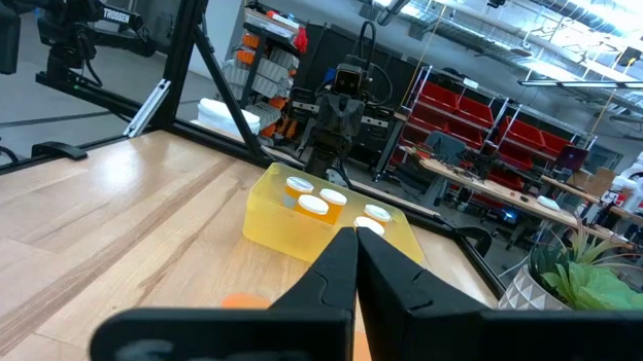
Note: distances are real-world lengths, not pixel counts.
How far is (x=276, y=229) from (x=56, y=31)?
655mm

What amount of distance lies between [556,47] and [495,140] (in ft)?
4.98

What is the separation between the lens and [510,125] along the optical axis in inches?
163.34

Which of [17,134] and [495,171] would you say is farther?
[495,171]

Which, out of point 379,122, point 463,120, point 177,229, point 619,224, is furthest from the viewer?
point 463,120

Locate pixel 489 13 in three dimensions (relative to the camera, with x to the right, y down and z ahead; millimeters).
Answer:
(2224, -2203, 4379)

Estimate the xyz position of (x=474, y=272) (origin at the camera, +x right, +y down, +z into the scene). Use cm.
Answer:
(30.3, 18.2, 65.7)

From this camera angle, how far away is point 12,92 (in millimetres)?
2759

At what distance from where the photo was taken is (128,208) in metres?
0.42

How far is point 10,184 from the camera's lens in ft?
1.23

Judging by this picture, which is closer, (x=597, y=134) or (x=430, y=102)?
(x=430, y=102)

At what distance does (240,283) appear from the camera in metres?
0.37

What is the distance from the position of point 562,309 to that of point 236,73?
9.157 ft

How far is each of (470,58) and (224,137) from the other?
4.97 m

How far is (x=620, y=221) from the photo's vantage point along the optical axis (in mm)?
2826

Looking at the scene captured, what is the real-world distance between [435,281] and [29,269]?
35.3 cm

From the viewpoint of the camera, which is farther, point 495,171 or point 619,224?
point 495,171

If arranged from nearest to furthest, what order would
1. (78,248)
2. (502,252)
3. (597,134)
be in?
1. (78,248)
2. (502,252)
3. (597,134)

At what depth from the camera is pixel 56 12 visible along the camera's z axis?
2.180 feet

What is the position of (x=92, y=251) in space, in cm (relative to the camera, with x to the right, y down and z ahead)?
(-22.9, 7.1, 32.9)

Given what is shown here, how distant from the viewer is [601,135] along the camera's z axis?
4.56m

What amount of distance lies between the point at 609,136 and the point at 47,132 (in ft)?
20.42

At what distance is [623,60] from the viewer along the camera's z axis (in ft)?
13.33
